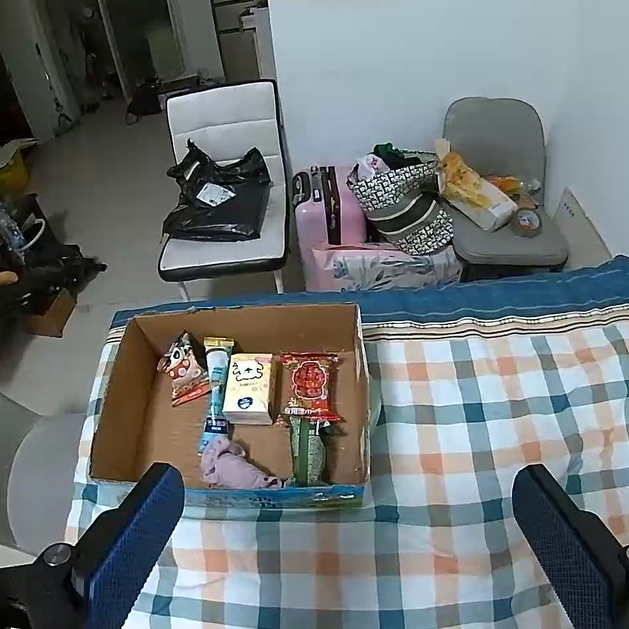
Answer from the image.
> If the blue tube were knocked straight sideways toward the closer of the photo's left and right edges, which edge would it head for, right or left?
left
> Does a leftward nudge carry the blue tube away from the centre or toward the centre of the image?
away from the centre
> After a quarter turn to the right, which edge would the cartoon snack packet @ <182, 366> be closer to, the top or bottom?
top
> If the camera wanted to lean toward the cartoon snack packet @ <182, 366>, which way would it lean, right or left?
left
